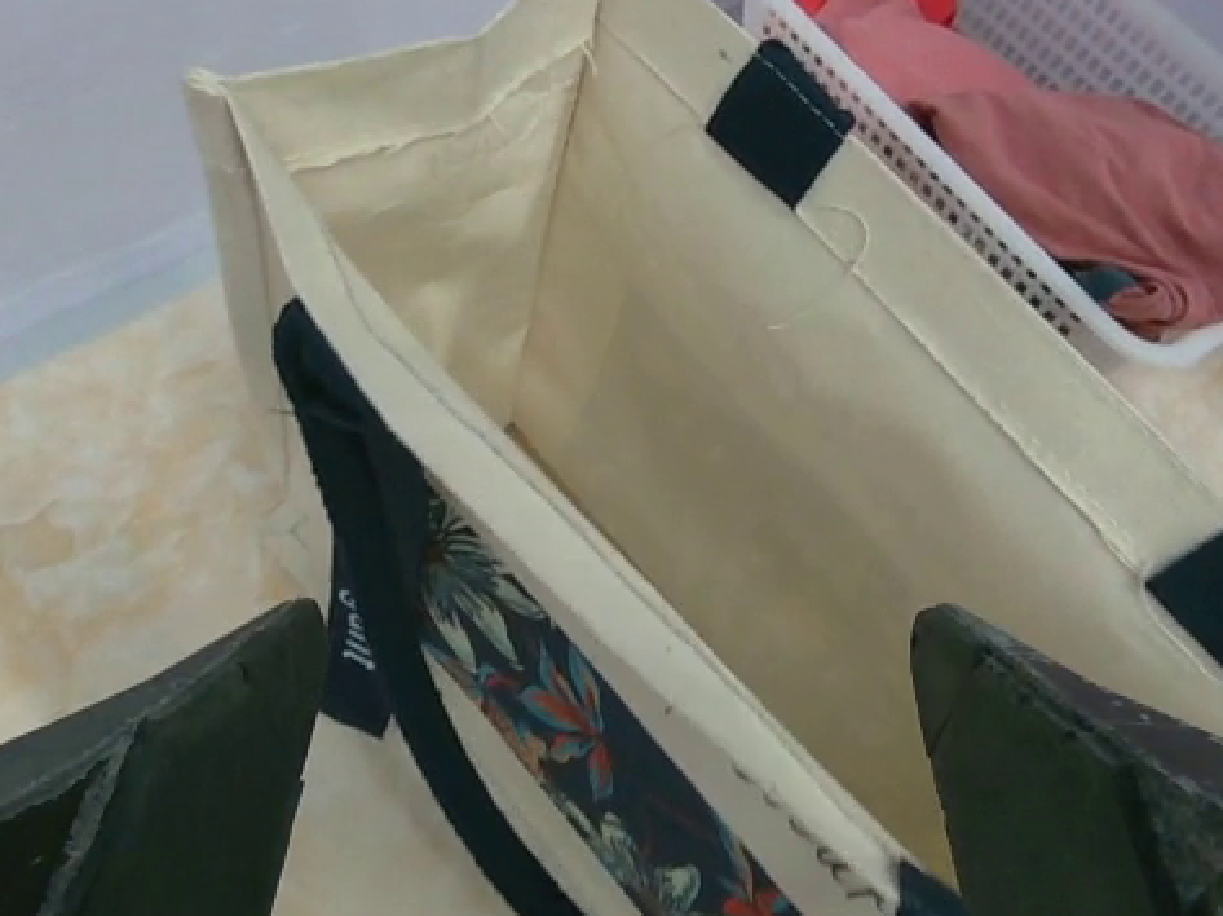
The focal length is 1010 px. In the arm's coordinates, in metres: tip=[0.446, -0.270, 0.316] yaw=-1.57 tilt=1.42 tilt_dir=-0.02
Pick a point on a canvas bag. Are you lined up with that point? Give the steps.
Canvas bag: at (660, 407)
Where the gripper would land if lowered straight down: (511, 881)
Error right in the picture: about 0.045 m
Error up in the picture: about 0.171 m
Picture right, in the arm's axes = (cos(yaw), sin(yaw)) = (cos(-1.57), sin(-1.57)) = (0.001, -1.000)
Picture up, in the arm's axes = (-sin(yaw), cos(yaw)) = (1.000, 0.001)
Move = error right * picture right + error up * picture up = 0.045 * (0.001, -1.000) + 0.171 * (1.000, 0.001) = (0.171, -0.045) m
New position = tip + move = (0.446, -0.270) + (0.171, -0.045) = (0.617, -0.315) m
Distance to move = sqrt(0.171^2 + (-0.045)^2) = 0.177 m
Lined up (within 0.02 m)? 0.177 >= 0.02, so no
